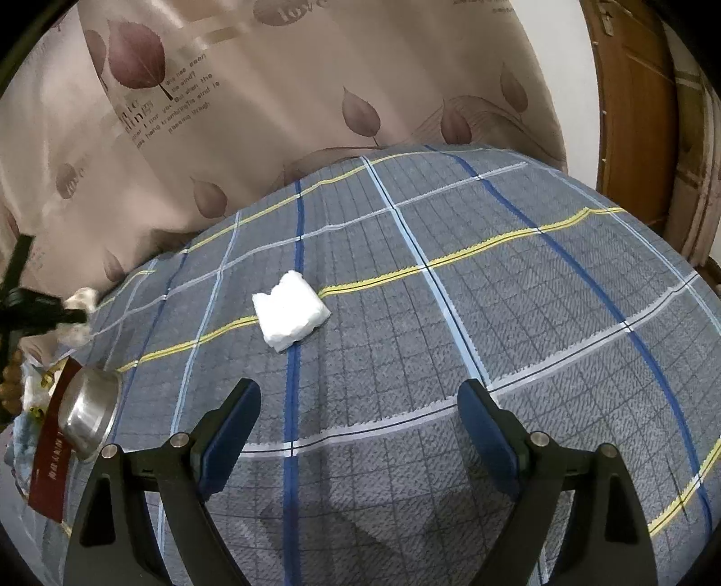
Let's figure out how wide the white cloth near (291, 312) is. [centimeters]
4.4 cm.
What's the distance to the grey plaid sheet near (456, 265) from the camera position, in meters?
0.189 m.
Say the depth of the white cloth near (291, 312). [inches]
7.1 in.
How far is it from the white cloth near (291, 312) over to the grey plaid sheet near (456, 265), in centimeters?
11.9 cm.
